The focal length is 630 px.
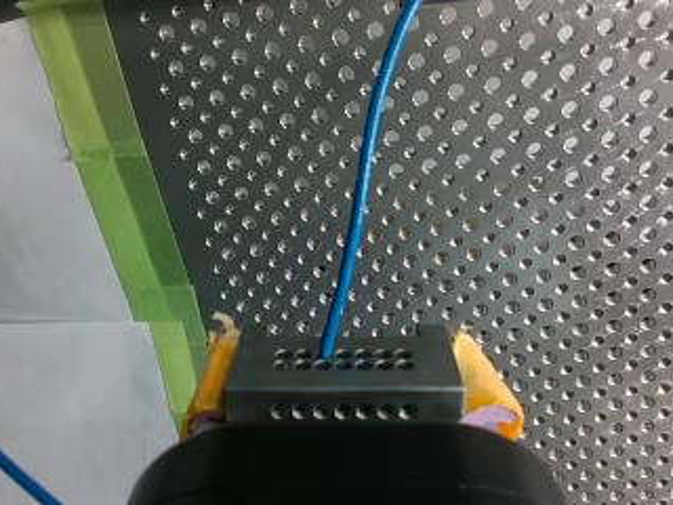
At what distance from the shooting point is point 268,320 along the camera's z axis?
438 millimetres

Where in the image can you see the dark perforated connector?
[343,392]

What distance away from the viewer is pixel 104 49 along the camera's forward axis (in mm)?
382

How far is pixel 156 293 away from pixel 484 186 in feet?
0.769

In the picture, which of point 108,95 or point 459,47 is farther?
point 108,95

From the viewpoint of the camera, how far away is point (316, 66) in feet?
1.206

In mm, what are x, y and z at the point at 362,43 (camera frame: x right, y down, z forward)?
(15, -117, 359)

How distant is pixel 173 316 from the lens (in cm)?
45.0

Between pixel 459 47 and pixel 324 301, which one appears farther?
pixel 324 301

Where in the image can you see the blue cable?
[362,177]

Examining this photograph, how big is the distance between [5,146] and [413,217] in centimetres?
27.0

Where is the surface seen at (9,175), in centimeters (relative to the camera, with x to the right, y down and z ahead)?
(-21.9, -5.1, 42.7)

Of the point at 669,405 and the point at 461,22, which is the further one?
the point at 669,405

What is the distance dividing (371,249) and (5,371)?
1.040ft

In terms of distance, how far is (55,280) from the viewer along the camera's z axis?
1.492ft

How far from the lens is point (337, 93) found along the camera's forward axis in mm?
374

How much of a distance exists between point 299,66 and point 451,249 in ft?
0.472

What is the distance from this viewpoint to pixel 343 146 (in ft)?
1.257

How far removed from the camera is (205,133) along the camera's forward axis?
39.3 centimetres
